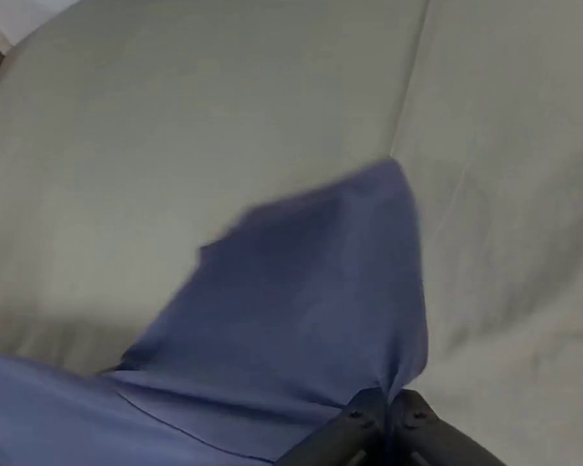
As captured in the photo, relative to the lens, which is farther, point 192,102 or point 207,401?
point 192,102

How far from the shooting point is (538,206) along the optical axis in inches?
7.30

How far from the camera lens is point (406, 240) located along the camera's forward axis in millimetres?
202

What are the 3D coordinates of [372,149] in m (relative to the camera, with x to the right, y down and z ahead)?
(0.053, -0.056, 0.238)

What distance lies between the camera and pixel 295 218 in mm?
230

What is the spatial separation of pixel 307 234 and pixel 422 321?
84mm

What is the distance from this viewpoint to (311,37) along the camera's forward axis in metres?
0.315

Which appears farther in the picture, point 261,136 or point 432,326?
point 261,136

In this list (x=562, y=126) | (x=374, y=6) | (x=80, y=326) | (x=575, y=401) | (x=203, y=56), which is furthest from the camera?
(x=203, y=56)

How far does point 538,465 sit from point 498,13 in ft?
1.212

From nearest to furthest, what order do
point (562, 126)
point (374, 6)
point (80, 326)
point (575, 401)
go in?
point (575, 401), point (562, 126), point (80, 326), point (374, 6)

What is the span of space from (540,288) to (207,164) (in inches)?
9.64

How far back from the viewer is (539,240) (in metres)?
0.177

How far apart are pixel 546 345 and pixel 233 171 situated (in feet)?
0.766

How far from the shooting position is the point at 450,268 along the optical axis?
0.189 meters

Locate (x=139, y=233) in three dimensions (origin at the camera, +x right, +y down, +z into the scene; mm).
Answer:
(-118, 0, 273)

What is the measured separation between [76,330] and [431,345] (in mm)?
258

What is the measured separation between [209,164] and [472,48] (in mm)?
233

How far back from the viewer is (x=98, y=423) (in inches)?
8.11

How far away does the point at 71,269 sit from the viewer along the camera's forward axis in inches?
11.22

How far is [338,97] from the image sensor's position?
269mm

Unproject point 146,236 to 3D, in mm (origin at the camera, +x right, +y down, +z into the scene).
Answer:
(-111, 2, 269)

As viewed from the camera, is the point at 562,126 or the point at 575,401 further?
the point at 562,126
